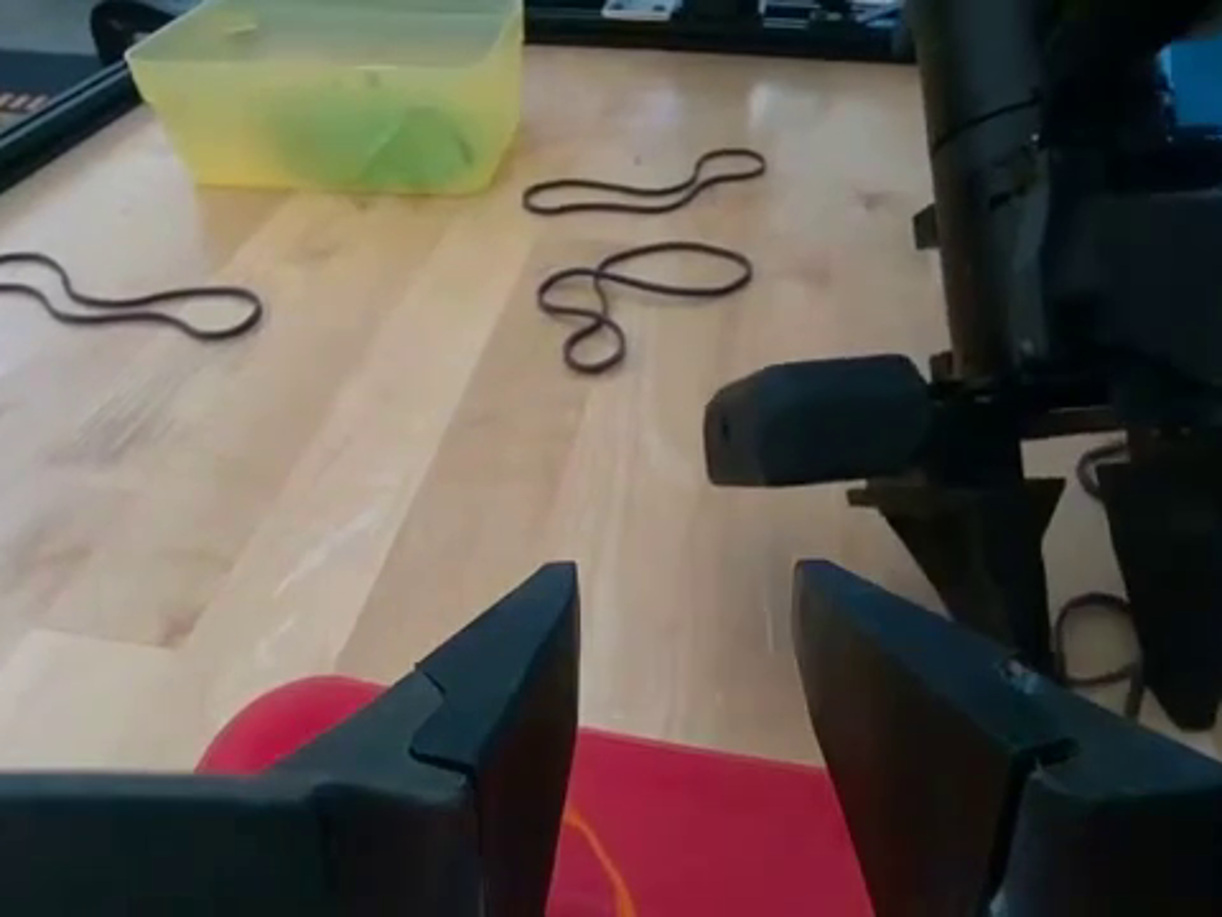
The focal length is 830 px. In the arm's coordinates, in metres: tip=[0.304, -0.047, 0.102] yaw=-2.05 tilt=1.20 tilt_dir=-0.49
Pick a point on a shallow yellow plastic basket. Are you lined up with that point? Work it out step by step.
Shallow yellow plastic basket: at (314, 92)
Spot straight below the gripper: (659, 785)
Error right in the picture ~ -0.154 m
Error up in the picture ~ 0.353 m
Picture right, in the arm's axes = (cos(yaw), sin(yaw)) = (cos(-2.05), sin(-2.05)) = (-0.461, -0.887)
Picture up, in the arm's axes = (-sin(yaw), cos(yaw)) = (0.887, -0.461)
Move = error right * picture right + error up * picture up = -0.154 * (-0.461, -0.887) + 0.353 * (0.887, -0.461) = (0.384, -0.026) m
Target = tip + move = (0.304, -0.047) + (0.384, -0.026) = (0.688, -0.073) m
Distance to move = sqrt(0.384**2 + (-0.026)**2) = 0.385 m
Lined up (within 0.02 m)? 0.385 >= 0.02, so no
